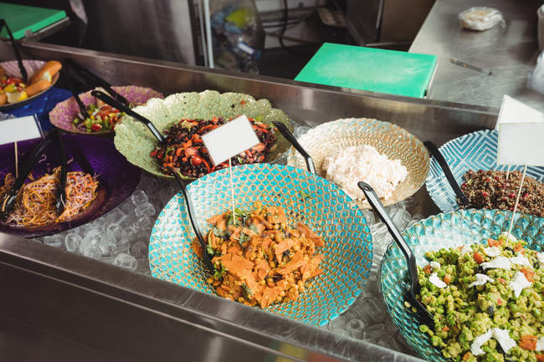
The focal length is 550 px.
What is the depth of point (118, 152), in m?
1.06
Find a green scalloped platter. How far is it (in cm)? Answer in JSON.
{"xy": [191, 109], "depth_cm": 115.3}
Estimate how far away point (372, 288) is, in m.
0.85
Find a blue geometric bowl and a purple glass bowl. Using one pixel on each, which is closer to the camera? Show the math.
Blue geometric bowl: at (283, 194), depth: about 96.2 cm
Purple glass bowl: at (72, 108), depth: about 124.7 cm
Comparison: 96.2 < 124.7
Answer: blue geometric bowl
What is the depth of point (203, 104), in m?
1.16
